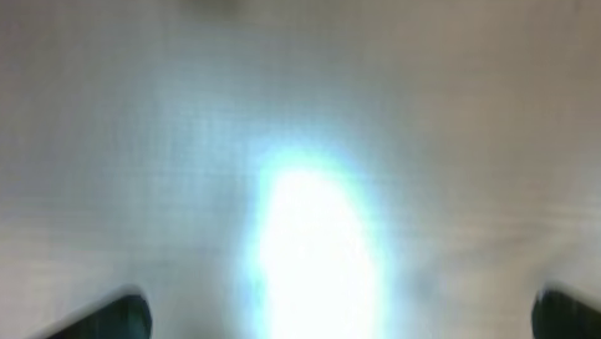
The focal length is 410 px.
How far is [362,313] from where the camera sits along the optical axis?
281 mm

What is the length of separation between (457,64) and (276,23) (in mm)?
99

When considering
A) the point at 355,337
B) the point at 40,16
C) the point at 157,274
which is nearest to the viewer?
the point at 40,16

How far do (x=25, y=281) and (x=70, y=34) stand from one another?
5.66 inches

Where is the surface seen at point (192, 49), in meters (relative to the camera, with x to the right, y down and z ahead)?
(-0.051, -0.058, 0.200)

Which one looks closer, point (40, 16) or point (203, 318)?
point (40, 16)

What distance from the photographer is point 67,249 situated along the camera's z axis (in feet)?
0.784

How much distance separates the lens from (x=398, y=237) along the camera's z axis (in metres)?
0.257

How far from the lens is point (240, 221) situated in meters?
0.241

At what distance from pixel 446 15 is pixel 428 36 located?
14 millimetres

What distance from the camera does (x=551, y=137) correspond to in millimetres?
237

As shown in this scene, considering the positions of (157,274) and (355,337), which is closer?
(157,274)

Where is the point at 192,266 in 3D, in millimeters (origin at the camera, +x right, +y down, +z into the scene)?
(-64, 58, 252)

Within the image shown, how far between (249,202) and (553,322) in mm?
176

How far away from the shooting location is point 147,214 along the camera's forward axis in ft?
0.769

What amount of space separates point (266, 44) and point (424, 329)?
23.2 cm

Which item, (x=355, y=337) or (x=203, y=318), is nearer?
(x=203, y=318)

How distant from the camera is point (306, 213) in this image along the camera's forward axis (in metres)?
0.243

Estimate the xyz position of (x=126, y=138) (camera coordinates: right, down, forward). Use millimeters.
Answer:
(-88, -16, 215)

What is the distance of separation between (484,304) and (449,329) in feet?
0.107

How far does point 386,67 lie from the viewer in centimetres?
21.1

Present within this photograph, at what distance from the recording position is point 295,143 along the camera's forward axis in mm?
224

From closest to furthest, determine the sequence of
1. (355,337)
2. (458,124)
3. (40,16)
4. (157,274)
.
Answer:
(40,16) → (458,124) → (157,274) → (355,337)
